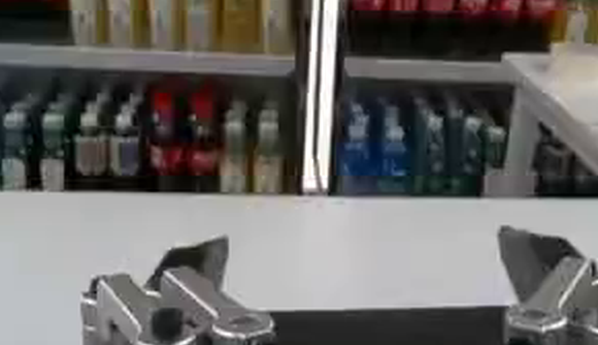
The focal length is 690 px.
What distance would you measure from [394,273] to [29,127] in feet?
3.587

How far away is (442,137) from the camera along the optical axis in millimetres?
1415

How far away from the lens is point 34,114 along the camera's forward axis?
4.755 feet

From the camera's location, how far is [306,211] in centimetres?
61.7

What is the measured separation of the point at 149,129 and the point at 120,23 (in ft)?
0.731

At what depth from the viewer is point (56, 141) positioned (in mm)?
1407

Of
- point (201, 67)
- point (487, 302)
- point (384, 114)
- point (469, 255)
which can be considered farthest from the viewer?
point (384, 114)

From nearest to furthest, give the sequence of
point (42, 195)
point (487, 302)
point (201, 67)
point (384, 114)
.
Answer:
point (487, 302) → point (42, 195) → point (201, 67) → point (384, 114)

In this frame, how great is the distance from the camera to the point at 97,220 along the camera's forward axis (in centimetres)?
58.8

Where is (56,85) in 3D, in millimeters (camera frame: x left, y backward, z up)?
(546, -1578, 199)

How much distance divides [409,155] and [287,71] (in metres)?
0.321

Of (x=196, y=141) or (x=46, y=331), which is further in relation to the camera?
(x=196, y=141)

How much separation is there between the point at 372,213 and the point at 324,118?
0.657m

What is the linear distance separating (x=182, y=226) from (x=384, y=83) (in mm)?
1066

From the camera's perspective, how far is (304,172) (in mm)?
1338

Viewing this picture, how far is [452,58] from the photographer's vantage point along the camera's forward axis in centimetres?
134.9

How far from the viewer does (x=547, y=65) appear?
1129 millimetres

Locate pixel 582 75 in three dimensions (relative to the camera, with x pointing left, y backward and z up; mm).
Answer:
(-461, -1065, 156)

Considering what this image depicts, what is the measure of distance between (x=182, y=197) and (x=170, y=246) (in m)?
0.084

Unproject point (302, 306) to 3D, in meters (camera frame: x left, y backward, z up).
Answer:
(-0.003, -0.487, -0.092)

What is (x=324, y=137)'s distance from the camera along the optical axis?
4.217ft

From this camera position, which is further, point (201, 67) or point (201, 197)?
point (201, 67)

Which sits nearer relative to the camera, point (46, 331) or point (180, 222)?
point (46, 331)
